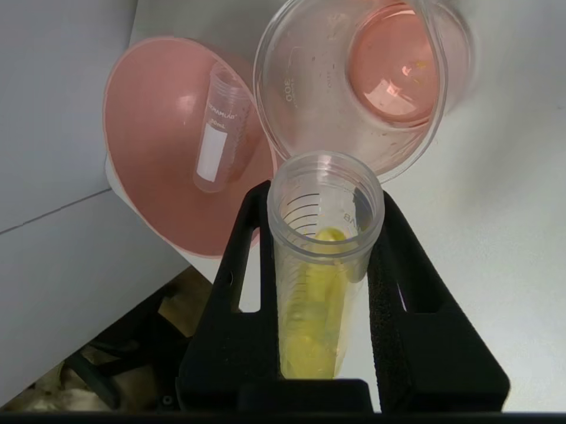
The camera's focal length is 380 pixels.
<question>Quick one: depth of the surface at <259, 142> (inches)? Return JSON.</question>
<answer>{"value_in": 11.8}</answer>
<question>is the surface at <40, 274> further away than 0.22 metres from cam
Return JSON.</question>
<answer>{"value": true}</answer>
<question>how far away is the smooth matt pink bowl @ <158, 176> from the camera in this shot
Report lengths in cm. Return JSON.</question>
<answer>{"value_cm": 31.1}</answer>
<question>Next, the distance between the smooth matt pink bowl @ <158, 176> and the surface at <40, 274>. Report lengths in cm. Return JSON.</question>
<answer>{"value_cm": 25.5}</answer>
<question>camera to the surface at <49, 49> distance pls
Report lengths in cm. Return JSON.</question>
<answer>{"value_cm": 27.9}</answer>
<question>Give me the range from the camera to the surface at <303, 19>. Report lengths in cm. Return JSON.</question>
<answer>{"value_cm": 15.7}</answer>
